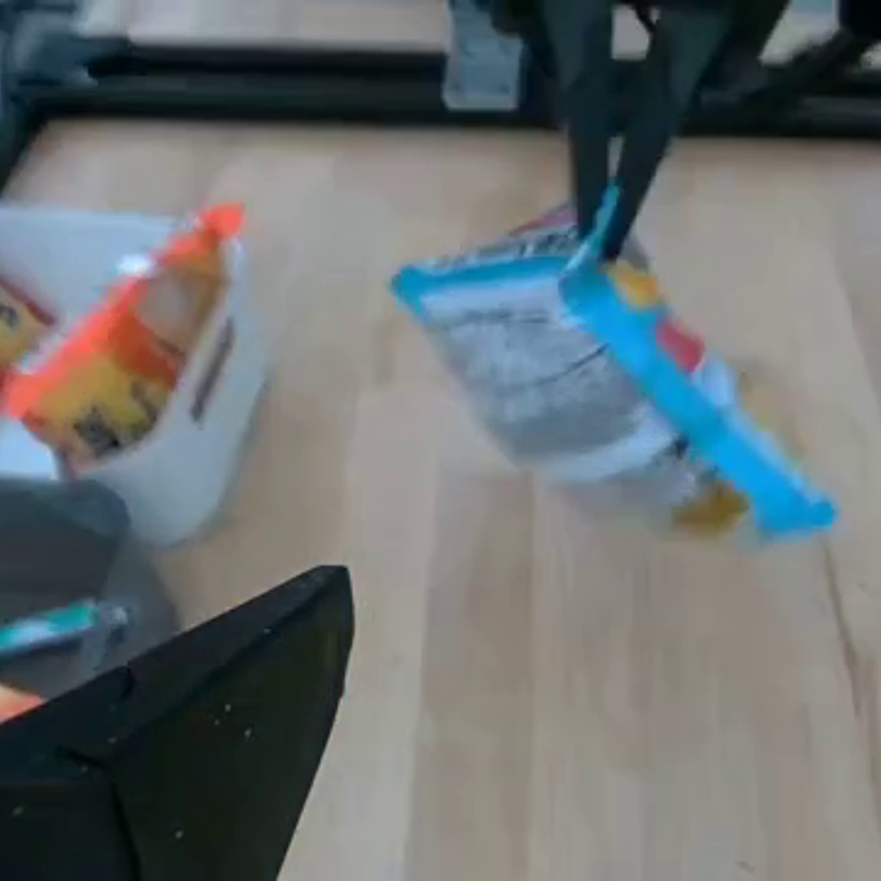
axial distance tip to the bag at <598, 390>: 0.101 m
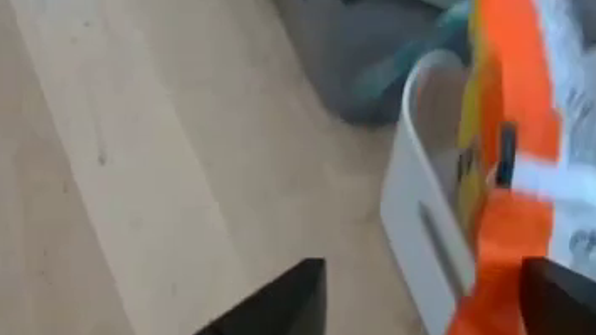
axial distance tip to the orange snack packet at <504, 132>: 0.018 m
